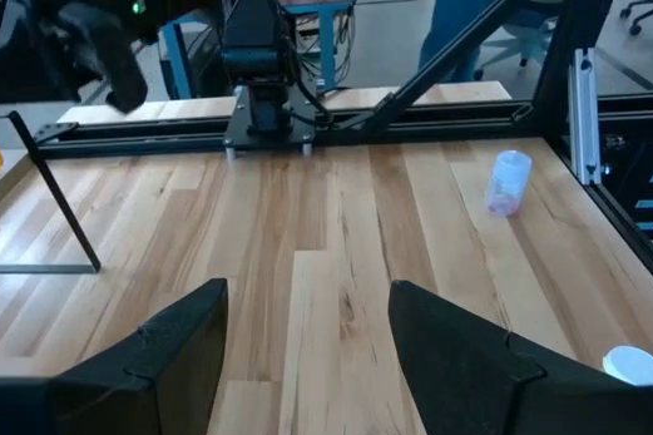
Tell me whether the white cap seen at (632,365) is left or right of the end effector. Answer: right
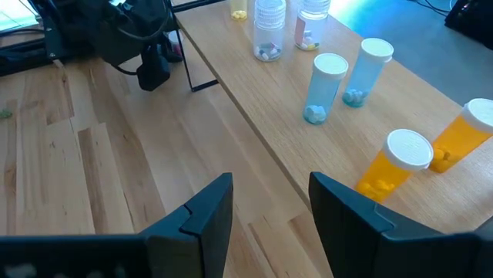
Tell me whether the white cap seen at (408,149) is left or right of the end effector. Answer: right
